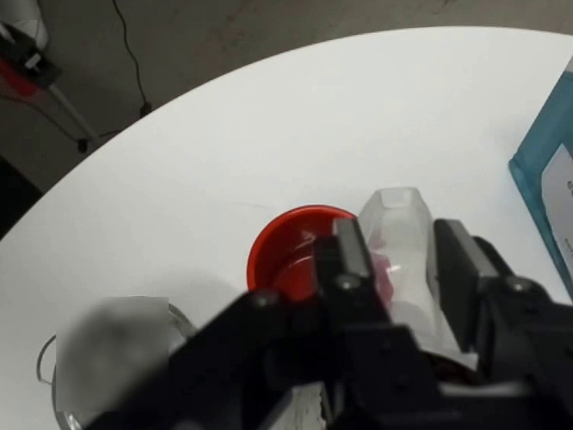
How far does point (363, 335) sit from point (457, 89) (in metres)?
0.437

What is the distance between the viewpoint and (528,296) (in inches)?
4.94

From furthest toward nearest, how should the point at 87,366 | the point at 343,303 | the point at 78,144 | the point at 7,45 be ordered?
the point at 78,144
the point at 7,45
the point at 87,366
the point at 343,303

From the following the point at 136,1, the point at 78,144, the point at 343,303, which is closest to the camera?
the point at 343,303

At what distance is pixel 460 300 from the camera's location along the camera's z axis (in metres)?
0.143

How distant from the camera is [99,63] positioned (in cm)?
152.8

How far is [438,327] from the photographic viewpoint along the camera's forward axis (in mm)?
156

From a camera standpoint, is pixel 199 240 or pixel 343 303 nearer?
pixel 343 303

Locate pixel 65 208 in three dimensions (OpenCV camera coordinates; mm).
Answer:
(-191, -6, 490)

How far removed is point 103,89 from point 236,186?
1.144 m

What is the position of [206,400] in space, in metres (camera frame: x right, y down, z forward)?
(-0.013, 0.030, 0.093)

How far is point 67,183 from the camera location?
19.67 inches

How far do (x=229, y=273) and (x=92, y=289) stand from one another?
111 mm

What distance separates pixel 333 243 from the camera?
0.518 ft

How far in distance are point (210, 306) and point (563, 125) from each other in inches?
11.23

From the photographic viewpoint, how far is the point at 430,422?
0.081 metres

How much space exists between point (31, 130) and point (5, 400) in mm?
1152

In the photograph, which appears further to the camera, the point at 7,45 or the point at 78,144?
the point at 78,144

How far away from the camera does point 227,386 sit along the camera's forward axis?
0.096 metres

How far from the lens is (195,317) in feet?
1.457

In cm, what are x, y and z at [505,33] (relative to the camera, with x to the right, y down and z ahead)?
(20.2, -16.8, 51.4)

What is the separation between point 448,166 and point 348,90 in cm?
11.3
